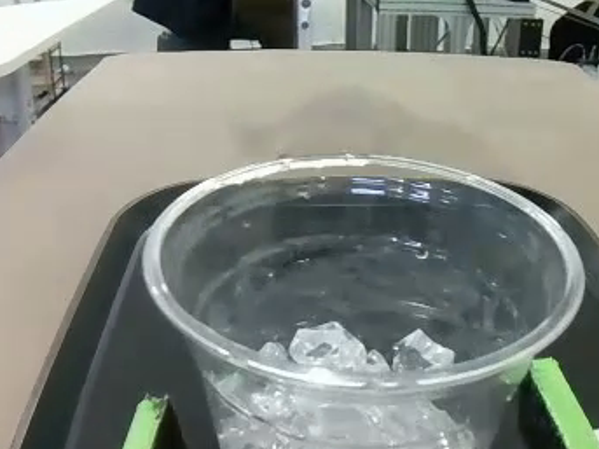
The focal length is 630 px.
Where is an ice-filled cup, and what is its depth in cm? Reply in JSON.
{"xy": [364, 303], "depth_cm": 17.5}
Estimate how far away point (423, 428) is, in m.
0.115
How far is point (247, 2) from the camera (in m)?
2.347
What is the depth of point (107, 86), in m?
0.601
